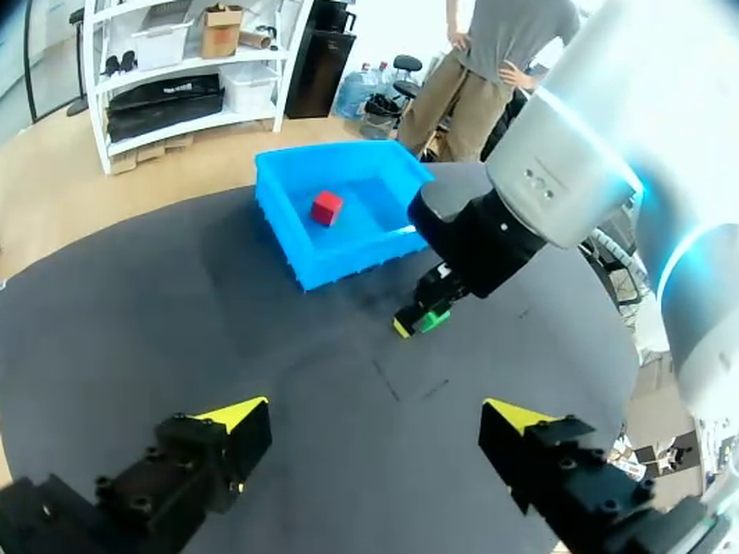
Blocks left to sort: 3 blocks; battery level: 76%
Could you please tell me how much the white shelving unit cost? Sorry, the photo can't show that.
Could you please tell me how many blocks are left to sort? There are 3 blocks left to sort.
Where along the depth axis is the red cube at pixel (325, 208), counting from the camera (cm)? 34.8
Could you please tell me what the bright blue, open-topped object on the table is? It is a shallow plastic bin.
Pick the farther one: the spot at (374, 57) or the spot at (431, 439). spot at (374, 57)
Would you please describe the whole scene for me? A white robot arm reaches over a dark table, holding a small green object near a blue bin with a red cube inside. The open jaws of another gripper are visible at the bottom of the view. Behind the table are a white shelf with boxes and a person standing with hands on hips.
